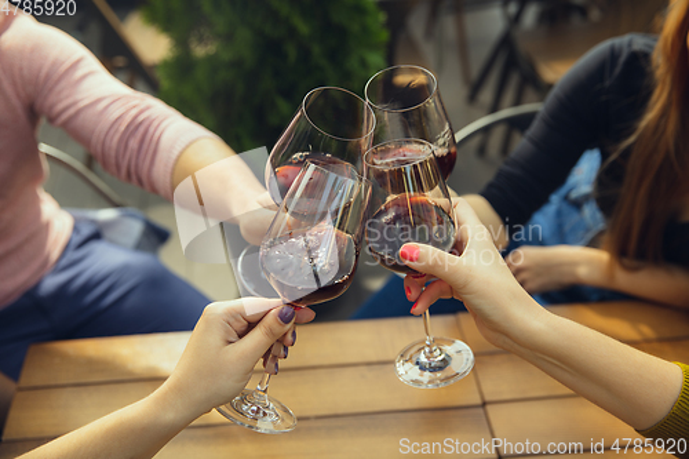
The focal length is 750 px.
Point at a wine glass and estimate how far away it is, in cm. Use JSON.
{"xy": [306, 265], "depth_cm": 58.4}
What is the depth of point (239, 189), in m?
0.721
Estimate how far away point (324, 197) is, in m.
0.546
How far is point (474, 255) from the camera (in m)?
0.594
